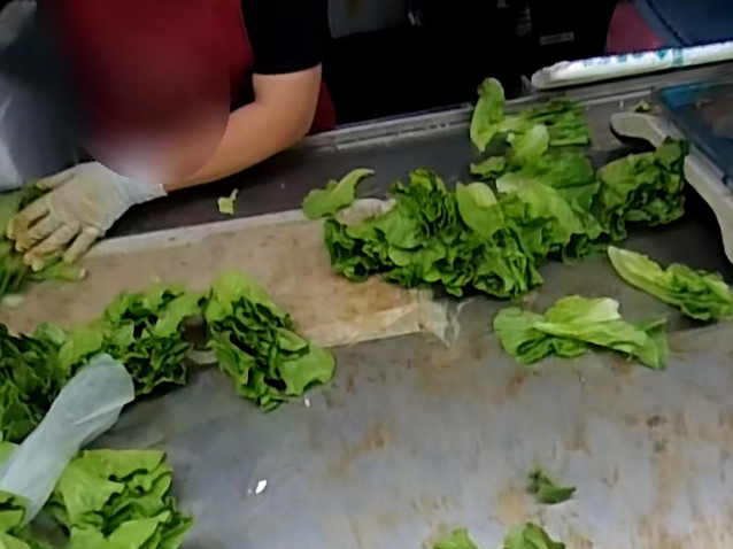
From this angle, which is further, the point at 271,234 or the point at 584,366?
the point at 271,234

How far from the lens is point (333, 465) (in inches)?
23.32

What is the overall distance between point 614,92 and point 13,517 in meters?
0.981

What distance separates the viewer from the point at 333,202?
0.884 m

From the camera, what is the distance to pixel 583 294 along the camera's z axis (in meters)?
0.726

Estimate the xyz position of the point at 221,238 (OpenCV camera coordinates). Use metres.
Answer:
(-0.188, -0.047, 0.861)

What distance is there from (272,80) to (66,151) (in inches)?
14.25

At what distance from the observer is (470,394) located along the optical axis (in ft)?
2.080

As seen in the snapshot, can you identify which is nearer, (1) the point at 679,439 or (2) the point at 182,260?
(1) the point at 679,439

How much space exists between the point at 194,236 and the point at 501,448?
0.492m

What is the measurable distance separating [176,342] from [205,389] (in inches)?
2.30

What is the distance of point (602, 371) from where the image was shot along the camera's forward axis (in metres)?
0.640

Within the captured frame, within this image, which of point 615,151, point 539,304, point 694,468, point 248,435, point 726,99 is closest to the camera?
point 694,468

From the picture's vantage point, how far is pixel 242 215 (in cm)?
89.8

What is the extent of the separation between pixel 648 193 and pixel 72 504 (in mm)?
667

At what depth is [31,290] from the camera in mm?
811

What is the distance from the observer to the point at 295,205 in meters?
0.897

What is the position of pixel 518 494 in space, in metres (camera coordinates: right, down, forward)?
(0.126, 0.182, 0.550)

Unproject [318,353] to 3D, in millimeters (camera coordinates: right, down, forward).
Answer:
(-49, 82, 690)

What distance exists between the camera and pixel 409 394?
64.3 cm

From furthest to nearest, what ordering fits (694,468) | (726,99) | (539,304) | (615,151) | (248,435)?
(615,151) > (726,99) > (539,304) > (248,435) > (694,468)

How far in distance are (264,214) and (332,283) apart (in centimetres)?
17.4

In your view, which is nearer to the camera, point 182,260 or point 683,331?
point 683,331
